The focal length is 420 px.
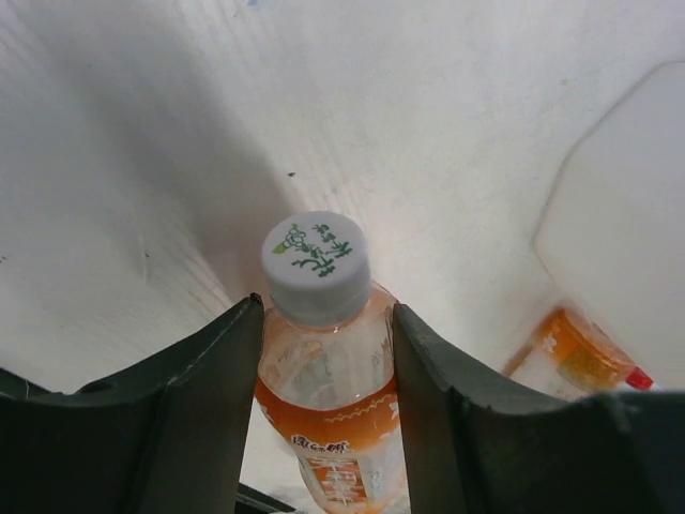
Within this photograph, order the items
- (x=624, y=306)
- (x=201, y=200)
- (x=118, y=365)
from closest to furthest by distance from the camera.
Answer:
(x=201, y=200)
(x=118, y=365)
(x=624, y=306)

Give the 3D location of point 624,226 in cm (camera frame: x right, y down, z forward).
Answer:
(14.1, -1.7, 20.6)

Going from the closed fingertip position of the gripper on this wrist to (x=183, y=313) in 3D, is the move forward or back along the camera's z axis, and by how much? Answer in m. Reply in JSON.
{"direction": "forward", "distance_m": 0.026}

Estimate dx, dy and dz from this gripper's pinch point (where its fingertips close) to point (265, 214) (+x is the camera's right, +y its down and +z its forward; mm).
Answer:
(-24, -36, 16)

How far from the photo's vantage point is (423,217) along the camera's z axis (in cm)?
20.6

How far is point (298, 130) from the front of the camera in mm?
150

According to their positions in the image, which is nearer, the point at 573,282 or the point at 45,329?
the point at 45,329

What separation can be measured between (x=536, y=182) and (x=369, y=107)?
12.1 cm

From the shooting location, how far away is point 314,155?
15.9cm

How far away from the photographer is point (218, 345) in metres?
0.099

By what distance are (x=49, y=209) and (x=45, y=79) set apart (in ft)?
0.128

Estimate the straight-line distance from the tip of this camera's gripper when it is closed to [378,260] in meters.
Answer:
0.067

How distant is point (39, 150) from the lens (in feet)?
0.388

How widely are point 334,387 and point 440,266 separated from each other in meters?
0.128

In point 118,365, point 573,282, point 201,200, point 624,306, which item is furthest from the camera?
point 573,282

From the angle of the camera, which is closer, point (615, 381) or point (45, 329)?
point (45, 329)

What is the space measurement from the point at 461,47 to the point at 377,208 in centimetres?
7.1

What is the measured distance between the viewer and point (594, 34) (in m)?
0.184

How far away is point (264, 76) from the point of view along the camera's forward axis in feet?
0.439

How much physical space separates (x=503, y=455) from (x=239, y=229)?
132 mm

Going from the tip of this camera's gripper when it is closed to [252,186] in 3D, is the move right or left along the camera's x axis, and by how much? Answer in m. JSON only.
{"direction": "left", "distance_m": 0.027}

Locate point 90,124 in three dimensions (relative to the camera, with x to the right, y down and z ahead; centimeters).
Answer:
(-7.2, -4.0, 12.0)

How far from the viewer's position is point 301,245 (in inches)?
4.72

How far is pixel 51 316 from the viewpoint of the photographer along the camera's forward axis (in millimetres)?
150

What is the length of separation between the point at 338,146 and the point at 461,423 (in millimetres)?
121

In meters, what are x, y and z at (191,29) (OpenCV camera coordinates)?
(-0.042, -0.065, 0.117)

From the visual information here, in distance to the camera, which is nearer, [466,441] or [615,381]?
[466,441]
